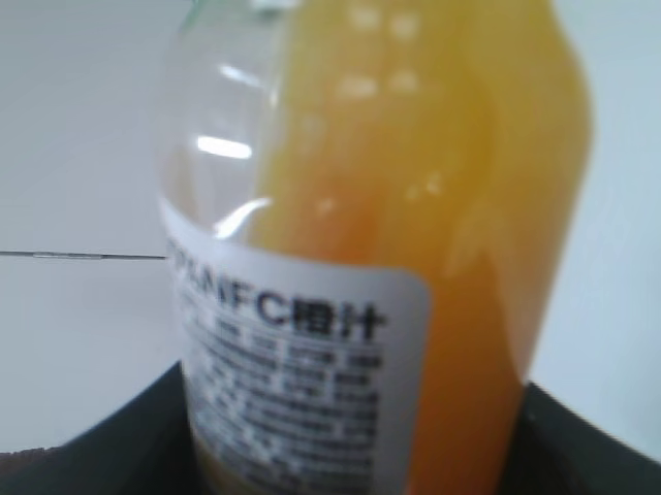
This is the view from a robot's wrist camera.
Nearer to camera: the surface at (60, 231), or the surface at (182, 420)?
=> The surface at (182, 420)
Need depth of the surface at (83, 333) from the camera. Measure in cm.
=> 40.3 cm
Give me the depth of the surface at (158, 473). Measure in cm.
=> 7.1 cm
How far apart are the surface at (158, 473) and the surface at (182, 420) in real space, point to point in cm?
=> 1.1 cm
